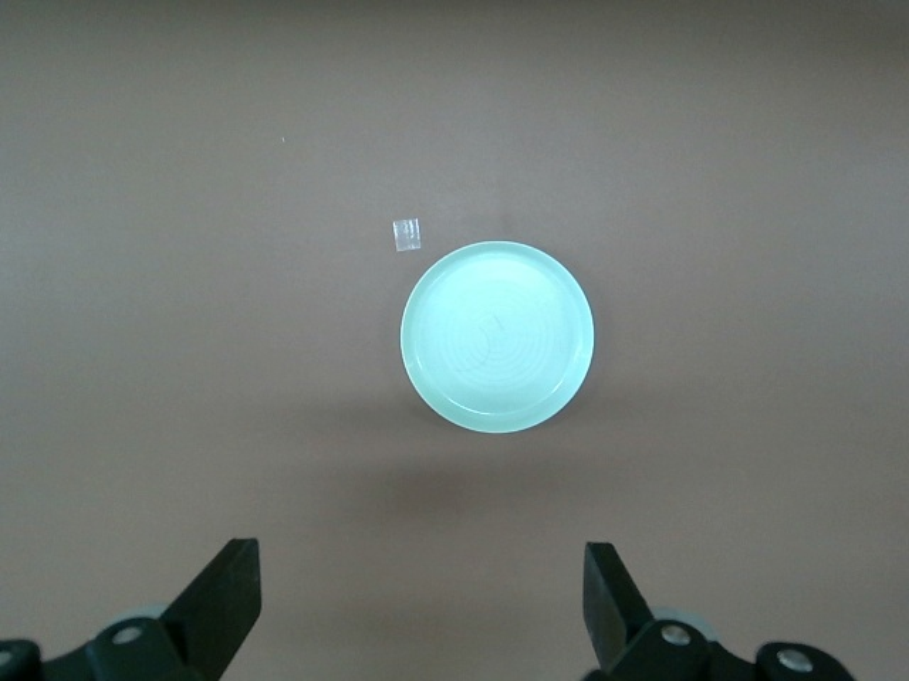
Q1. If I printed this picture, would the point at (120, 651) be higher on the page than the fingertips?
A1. No.

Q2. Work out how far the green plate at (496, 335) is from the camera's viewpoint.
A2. Relative to the camera, the green plate at (496, 335) sits at a depth of 21.3 inches.

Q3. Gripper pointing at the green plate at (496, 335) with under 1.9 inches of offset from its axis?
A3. no

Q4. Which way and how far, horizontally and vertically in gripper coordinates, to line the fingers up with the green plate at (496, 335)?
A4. The in-plane displacement from the gripper axis to the green plate at (496, 335) amounts to 1.8 inches to the right and 1.6 inches up.

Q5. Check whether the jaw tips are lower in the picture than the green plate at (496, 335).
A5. Yes.

